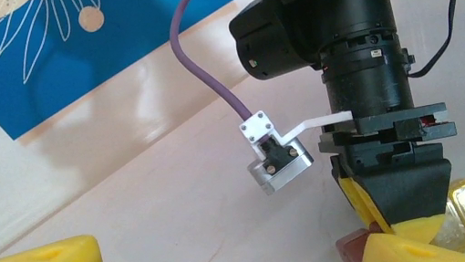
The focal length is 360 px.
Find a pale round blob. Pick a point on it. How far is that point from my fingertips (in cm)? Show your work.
Where the fingertips would meet: pixel (231, 252), depth ≈ 9.4 cm
Pale round blob: pixel (92, 18), depth ≈ 52.4 cm
Forward = object depth − fingertip depth = 52.4 − 9.4 = 43.0 cm
Right of the fingertips ≈ -19.7 cm
Down from the fingertips ≈ -18.2 cm
Distance = √(forward² + right² + down²) = √(43.0² + (-19.7)² + (-18.2)²) = 50.7 cm
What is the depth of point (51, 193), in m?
0.56
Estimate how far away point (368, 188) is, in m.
0.23
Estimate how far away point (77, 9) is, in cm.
51.2
